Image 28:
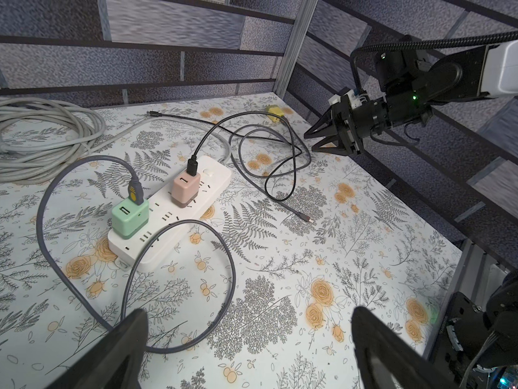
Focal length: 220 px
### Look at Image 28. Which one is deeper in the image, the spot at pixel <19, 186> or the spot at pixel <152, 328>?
Of the two, the spot at pixel <152, 328> and the spot at pixel <19, 186>, the farther is the spot at pixel <19, 186>.

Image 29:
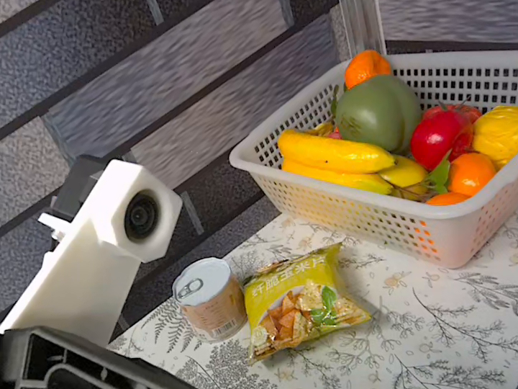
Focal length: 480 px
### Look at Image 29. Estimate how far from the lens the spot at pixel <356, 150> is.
The scene depth at the spot at pixel <356, 150> is 592 mm.

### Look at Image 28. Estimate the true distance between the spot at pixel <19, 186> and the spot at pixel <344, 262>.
Measured point to point, the spot at pixel <19, 186> and the spot at pixel <344, 262> are 542 mm apart.

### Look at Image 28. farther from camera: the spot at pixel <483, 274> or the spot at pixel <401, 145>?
Comparing how far the spot at pixel <483, 274> and the spot at pixel <401, 145> are from the camera, the farther is the spot at pixel <401, 145>.

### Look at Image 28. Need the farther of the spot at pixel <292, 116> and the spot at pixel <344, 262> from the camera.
Comparing how far the spot at pixel <292, 116> and the spot at pixel <344, 262> are from the camera, the farther is the spot at pixel <292, 116>.

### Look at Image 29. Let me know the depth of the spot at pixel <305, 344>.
The distance from the camera to the spot at pixel <305, 344> is 523 mm.

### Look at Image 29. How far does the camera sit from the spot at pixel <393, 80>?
Along the camera's viewing axis, the spot at pixel <393, 80> is 655 mm out.

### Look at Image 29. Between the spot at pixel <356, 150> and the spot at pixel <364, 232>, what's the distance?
Measured in 3D, the distance from the spot at pixel <356, 150> to the spot at pixel <364, 232> is 89 mm.

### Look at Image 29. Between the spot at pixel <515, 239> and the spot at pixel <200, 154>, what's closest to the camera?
The spot at pixel <515, 239> and the spot at pixel <200, 154> differ in depth, and the closer of them is the spot at pixel <515, 239>.

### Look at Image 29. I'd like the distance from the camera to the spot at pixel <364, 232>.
The spot at pixel <364, 232> lies at roughly 599 mm from the camera.

